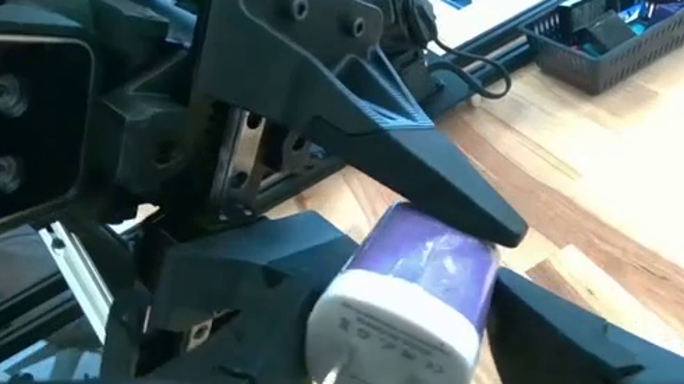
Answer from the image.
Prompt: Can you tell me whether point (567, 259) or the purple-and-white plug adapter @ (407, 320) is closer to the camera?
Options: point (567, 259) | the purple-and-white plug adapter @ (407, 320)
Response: the purple-and-white plug adapter @ (407, 320)

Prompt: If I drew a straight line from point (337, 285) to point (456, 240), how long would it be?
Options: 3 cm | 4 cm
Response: 3 cm

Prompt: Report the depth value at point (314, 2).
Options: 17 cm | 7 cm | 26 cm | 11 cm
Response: 11 cm

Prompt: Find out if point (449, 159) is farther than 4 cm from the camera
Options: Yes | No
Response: Yes

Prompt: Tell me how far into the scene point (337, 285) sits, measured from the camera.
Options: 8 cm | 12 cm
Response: 8 cm

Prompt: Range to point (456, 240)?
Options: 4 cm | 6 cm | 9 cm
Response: 9 cm

